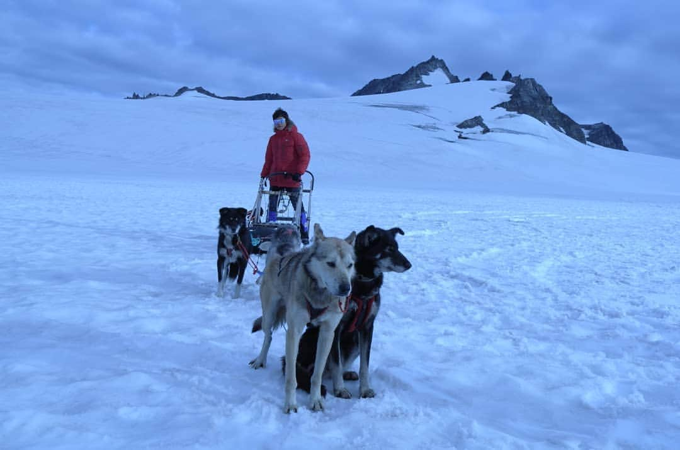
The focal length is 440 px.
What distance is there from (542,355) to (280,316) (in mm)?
2133

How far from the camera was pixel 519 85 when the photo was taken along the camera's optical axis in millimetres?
65312

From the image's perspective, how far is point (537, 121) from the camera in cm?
5409

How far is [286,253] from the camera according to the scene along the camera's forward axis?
3982mm

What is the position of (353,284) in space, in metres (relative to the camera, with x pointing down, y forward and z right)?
(0.41, 3.03, 0.09)

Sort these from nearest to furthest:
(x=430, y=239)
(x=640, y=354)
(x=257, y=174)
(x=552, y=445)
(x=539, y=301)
1. (x=552, y=445)
2. (x=640, y=354)
3. (x=539, y=301)
4. (x=430, y=239)
5. (x=257, y=174)

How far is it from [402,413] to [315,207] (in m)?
11.4

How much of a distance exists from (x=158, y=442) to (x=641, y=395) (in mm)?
2987

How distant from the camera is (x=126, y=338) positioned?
3.55m

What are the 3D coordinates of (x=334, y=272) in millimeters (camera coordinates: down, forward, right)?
(286, 2682, -32)

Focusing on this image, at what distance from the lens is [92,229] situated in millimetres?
8453

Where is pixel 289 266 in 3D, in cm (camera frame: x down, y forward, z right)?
(29, 304, -35)

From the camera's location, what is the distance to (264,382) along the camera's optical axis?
3.00 metres

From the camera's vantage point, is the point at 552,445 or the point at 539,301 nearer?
the point at 552,445

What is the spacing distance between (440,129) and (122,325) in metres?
44.5

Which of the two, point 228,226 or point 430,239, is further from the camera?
point 430,239

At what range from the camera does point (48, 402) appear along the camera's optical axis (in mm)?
2492

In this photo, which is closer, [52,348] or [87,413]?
[87,413]

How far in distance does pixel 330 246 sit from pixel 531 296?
339 centimetres

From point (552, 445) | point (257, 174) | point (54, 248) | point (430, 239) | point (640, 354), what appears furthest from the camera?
point (257, 174)

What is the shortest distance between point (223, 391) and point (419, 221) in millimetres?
9352

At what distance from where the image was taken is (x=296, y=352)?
2717 millimetres

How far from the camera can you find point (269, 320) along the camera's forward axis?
3252 mm
